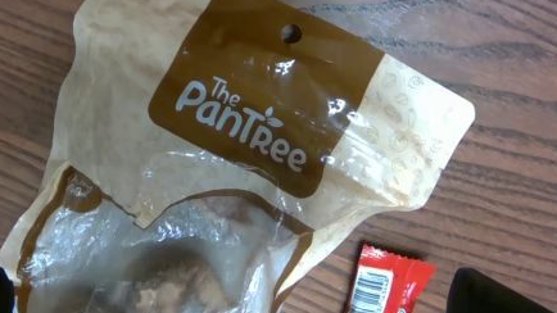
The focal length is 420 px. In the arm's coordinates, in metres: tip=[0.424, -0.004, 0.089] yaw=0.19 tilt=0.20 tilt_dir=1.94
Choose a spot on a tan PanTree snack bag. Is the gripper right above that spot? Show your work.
Tan PanTree snack bag: at (250, 131)
Spot straight below the gripper: (228, 187)
Error right in the image: about 0.008 m
Error up in the image: about 0.022 m
Image right, in the arm's axes = (cos(yaw), sin(yaw)) = (cos(0.19), sin(0.19)) = (0.982, 0.189)
Image up, in the arm's axes = (-sin(yaw), cos(yaw)) = (-0.189, 0.982)
Move = error right * image right + error up * image up = 0.008 * (0.982, 0.189) + 0.022 * (-0.189, 0.982) = (0.004, 0.023) m
Target = tip + move = (0.424, -0.004) + (0.004, 0.023) = (0.428, 0.019) m
Distance to move = sqrt(0.004^2 + 0.023^2) = 0.023 m
Lined up (within 0.02 m)? 0.023 >= 0.02, so no
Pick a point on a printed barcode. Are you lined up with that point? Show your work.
Printed barcode: at (372, 282)
Spot straight below the gripper: (228, 187)
Error right in the image: about 0.066 m
Error up in the image: about -0.052 m
Image right, in the arm's axes = (cos(yaw), sin(yaw)) = (cos(0.19), sin(0.19)) = (0.982, 0.189)
Image up, in the arm's axes = (-sin(yaw), cos(yaw)) = (-0.189, 0.982)
Move = error right * image right + error up * image up = 0.066 * (0.982, 0.189) + (-0.052) * (-0.189, 0.982) = (0.075, -0.039) m
Target = tip + move = (0.424, -0.004) + (0.075, -0.039) = (0.499, -0.043) m
Distance to move = sqrt(0.075^2 + (-0.039)^2) = 0.085 m
Lined up (within 0.02 m)? 0.085 >= 0.02, so no
